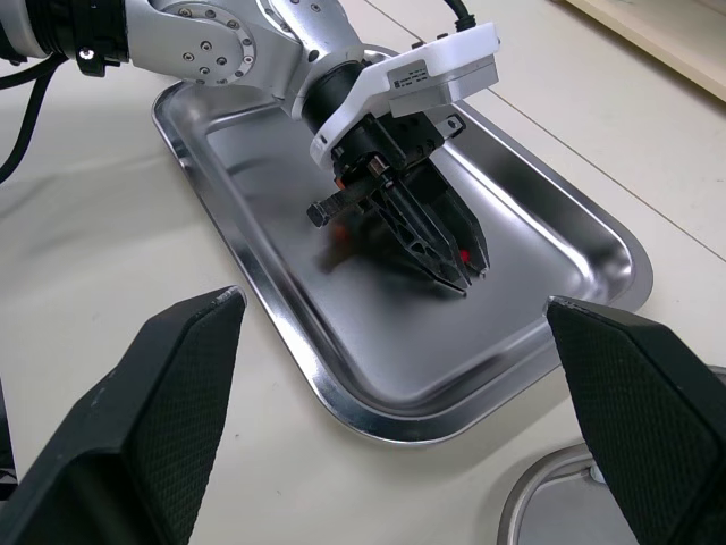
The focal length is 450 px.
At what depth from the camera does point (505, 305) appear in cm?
25.6

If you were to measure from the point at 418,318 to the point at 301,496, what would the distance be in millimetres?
108

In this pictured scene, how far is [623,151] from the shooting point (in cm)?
36.4

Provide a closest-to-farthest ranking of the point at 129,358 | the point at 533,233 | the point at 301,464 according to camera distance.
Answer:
the point at 129,358 < the point at 301,464 < the point at 533,233

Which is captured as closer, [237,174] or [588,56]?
[237,174]

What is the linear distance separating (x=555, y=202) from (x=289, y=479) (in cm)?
22.7

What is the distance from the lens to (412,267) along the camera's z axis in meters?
0.268

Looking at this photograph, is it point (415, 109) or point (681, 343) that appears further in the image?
point (415, 109)

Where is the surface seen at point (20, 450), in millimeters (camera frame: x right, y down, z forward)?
(-155, 78, 197)

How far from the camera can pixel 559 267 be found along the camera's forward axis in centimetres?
27.5

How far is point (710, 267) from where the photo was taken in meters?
0.290

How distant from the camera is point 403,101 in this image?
0.717 ft

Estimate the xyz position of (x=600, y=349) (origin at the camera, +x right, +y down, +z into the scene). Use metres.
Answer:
(0.044, 0.014, 0.081)

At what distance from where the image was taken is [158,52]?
24.2 centimetres

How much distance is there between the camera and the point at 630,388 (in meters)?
0.072

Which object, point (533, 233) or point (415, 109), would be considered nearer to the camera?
point (415, 109)

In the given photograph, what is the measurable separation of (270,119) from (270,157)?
1.85 inches

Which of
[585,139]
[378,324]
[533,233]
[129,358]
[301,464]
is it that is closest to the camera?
[129,358]

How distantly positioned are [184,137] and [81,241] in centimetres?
10.2

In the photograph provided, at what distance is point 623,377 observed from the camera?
0.074 meters

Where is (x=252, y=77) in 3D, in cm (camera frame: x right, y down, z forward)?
(-6.7, -11.9, 26.2)

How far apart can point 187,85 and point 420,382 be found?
28.3 centimetres

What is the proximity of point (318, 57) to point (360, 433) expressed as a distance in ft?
0.653
